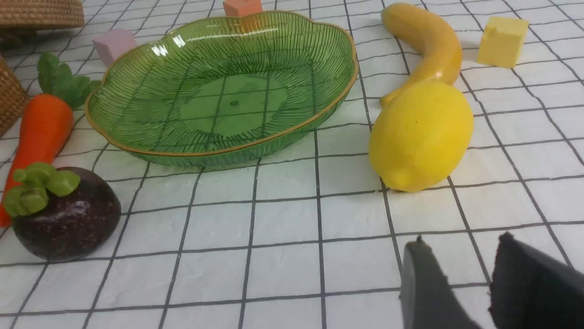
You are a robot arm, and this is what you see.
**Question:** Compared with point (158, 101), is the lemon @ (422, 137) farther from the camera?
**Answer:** no

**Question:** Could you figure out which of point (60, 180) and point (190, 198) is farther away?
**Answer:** point (190, 198)

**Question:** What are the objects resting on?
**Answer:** A white surface with dark grid lines

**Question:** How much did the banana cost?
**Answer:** Can't tell from the photo

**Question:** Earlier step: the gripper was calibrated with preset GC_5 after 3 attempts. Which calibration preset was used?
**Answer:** The gripper was calibrated with preset GC_5.

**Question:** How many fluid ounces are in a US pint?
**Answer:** There are 16 US fluid ounces in a US pint.

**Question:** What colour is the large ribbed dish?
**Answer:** The large ribbed dish is green.

